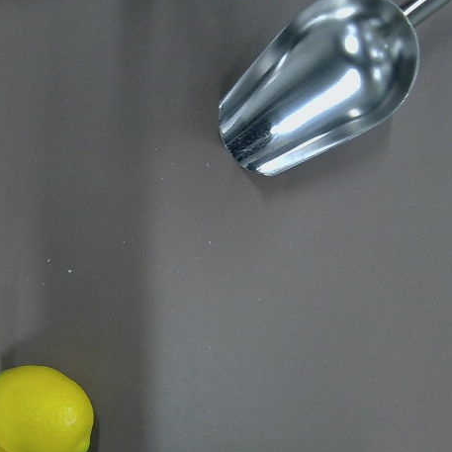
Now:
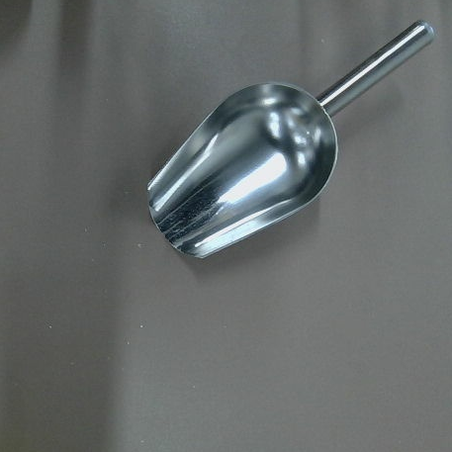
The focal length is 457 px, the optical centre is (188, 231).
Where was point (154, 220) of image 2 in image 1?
[223, 139]
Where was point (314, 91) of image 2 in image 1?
[395, 0]
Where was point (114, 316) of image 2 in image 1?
[183, 232]
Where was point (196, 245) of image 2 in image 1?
[264, 165]
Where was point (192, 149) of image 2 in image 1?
[262, 68]
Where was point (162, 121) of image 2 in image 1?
[231, 37]
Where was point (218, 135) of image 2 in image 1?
[289, 53]
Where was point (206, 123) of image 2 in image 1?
[279, 38]
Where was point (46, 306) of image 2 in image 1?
[119, 222]
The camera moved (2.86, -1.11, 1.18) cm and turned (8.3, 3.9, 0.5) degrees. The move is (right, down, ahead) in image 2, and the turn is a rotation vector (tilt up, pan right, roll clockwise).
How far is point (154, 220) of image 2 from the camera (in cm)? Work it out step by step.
Match in image 1: (223, 139)
Lens distortion: small
With the camera's turn undone = (223, 139) rotated by (-8.3, -3.9, -0.5) degrees = (191, 206)
Shift in x = 191 - 154 = 37 px
Pixels from centre = 191 - 188 = 3 px
Depth = (focal length * move right - pixels from centre * move ahead) / shift = (457 * 2.86 - 3 * 1.18) / 37 = (1307.02 - 3.54) / 37 = 1303.48 / 37 = 35.2 cm
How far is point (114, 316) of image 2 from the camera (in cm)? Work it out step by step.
Match in image 1: (183, 232)
Lens distortion: small
With the camera's turn undone = (183, 232) rotated by (-8.3, -3.9, -0.5) degrees = (152, 299)
Shift in x = 152 - 114 = 38 px
Pixels from centre = 152 - 188 = -36 px
Depth = (focal length * move right - pixels from centre * move ahead) / shift = (457 * 2.86 - (-36) * 1.18) / 38 = (1307.02 - (-42.48)) / 38 = 1349.5 / 38 = 35.5 cm
